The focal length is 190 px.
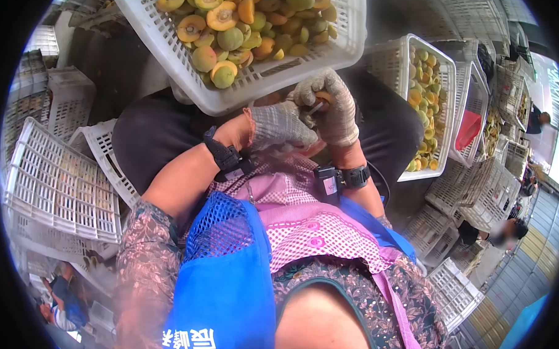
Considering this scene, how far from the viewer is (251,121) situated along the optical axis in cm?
24.6

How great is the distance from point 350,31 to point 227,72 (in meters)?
0.272

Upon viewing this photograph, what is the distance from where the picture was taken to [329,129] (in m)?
0.281

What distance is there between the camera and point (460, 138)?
1.818 ft

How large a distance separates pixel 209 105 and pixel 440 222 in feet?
4.663

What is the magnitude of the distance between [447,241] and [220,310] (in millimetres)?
1560

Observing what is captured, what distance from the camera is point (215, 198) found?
24.6 cm

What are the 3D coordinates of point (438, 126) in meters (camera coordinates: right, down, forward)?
(0.683, -0.205, 0.582)

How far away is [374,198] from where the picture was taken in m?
0.308

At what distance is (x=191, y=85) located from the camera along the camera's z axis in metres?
0.282

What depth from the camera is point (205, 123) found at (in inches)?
12.63

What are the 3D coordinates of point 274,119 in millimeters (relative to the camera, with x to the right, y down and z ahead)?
(-7, -76, 256)

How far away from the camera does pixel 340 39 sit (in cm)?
33.9

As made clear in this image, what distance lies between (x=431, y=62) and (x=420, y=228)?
1.090 meters

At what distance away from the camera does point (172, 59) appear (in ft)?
0.735

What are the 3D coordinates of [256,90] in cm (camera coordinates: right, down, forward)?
(-4.6, -16.3, 34.0)
